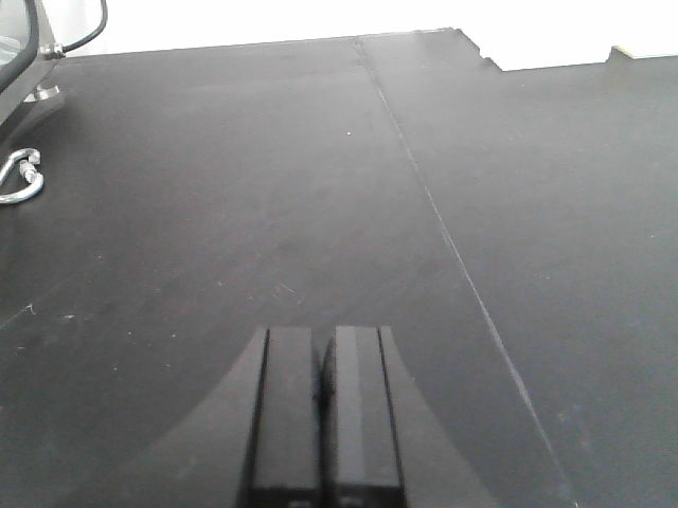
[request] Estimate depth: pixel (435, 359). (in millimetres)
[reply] 285 millimetres
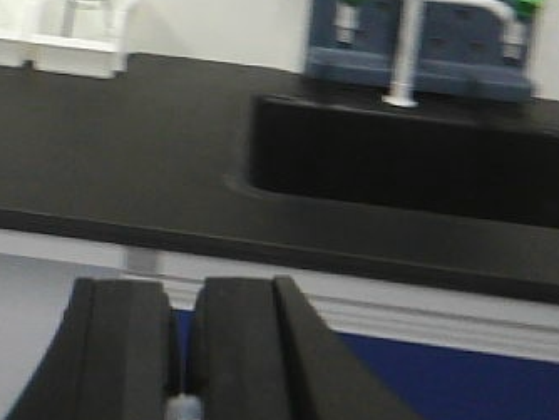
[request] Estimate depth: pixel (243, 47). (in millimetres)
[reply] 1490 millimetres
